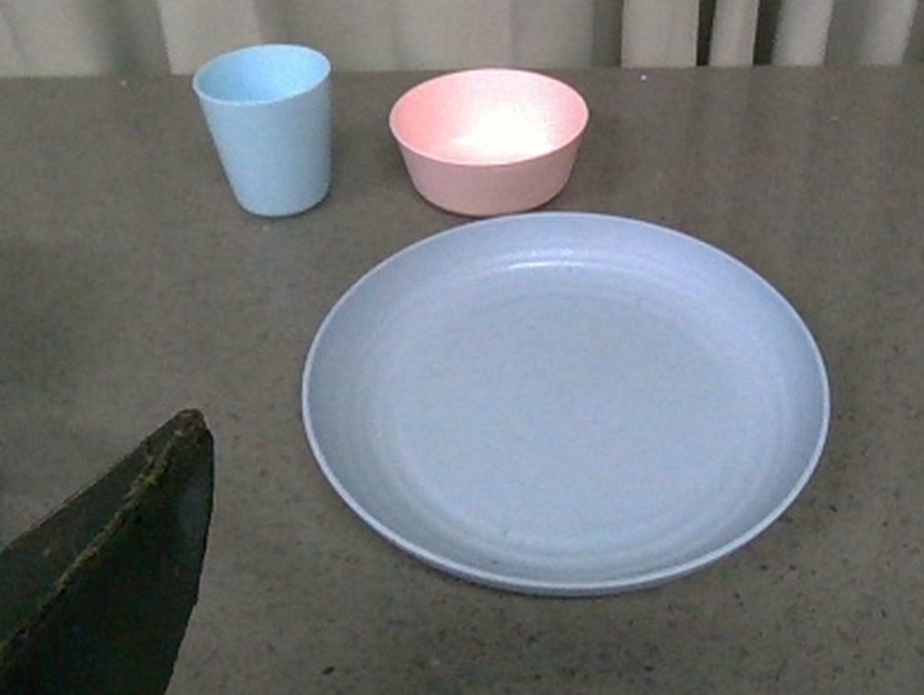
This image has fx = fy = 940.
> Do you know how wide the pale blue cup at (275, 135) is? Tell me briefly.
2.6 inches
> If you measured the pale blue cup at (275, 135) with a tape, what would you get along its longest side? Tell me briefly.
4.0 inches end to end.
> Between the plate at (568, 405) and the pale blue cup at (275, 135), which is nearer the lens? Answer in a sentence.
It's the plate.
